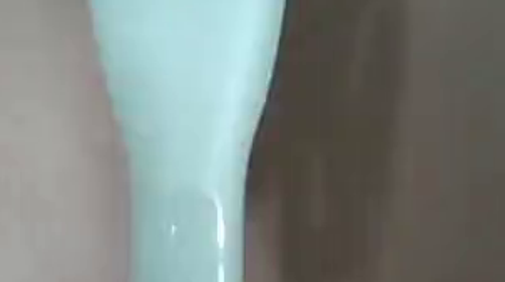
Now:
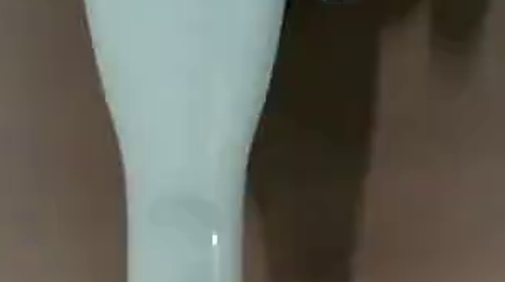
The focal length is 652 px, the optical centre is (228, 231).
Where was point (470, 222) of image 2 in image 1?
out of view
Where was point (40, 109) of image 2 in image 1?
out of view
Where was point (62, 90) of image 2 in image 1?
out of view
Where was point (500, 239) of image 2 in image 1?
out of view
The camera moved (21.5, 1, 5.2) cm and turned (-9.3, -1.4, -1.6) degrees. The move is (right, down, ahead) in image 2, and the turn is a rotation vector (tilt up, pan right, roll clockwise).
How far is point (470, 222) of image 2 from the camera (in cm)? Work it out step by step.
Match in image 1: out of view, so can't triangulate
Estimated depth ≈ 18.8 cm
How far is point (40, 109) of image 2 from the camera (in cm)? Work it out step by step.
Match in image 1: out of view, so can't triangulate
Estimated depth ≈ 17.9 cm
